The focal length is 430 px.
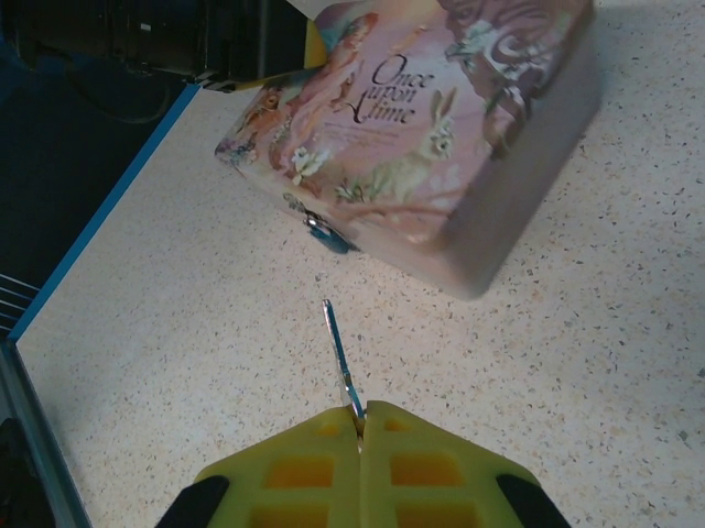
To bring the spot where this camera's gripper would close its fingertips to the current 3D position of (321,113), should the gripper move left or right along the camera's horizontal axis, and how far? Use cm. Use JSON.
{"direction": "left", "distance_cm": 2.6}

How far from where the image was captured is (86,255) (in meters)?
0.629

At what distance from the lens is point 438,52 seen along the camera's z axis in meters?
0.276

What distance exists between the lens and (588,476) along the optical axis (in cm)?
20.7

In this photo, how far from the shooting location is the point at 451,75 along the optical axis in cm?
25.9

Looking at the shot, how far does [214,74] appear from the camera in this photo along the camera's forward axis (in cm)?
30.2

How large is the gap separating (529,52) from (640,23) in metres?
0.145

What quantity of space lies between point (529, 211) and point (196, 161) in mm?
455

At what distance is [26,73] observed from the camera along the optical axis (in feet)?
1.975

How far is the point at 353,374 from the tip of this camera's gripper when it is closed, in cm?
21.2

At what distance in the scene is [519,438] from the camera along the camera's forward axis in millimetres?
230

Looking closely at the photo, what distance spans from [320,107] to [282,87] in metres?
0.065

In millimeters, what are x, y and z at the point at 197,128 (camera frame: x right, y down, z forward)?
(-228, -205, 625)

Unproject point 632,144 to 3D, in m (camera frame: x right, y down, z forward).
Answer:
(0.177, -0.079, 0.271)

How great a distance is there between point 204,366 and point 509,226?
0.930 feet

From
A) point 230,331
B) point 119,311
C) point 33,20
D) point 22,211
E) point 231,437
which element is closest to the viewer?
point 33,20

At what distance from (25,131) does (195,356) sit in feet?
1.599

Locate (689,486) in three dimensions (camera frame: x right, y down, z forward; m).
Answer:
(0.147, 0.096, 0.187)

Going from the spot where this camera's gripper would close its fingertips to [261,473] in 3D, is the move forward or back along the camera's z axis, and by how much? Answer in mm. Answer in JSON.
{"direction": "back", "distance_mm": 27}

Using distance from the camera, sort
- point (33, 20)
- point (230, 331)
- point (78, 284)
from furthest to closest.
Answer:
1. point (78, 284)
2. point (230, 331)
3. point (33, 20)

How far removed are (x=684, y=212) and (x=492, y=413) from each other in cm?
15.5

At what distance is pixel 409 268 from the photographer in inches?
11.52

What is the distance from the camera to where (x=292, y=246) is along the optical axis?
15.60 inches

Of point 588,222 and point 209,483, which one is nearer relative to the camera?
point 209,483

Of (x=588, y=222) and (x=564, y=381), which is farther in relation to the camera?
(x=588, y=222)

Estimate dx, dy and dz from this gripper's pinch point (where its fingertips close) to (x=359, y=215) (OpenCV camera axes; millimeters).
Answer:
(2, -65, 156)

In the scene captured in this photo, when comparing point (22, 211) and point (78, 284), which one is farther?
point (22, 211)
